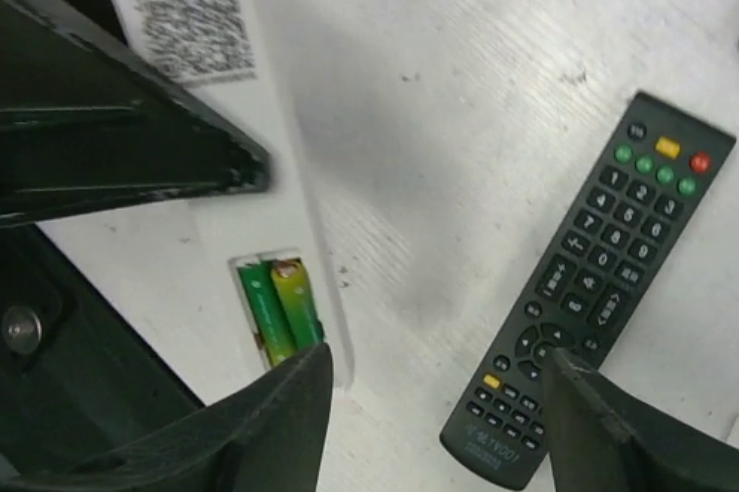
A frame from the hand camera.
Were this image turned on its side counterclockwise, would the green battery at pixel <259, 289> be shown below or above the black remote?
Below.
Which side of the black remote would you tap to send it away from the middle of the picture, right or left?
Left.
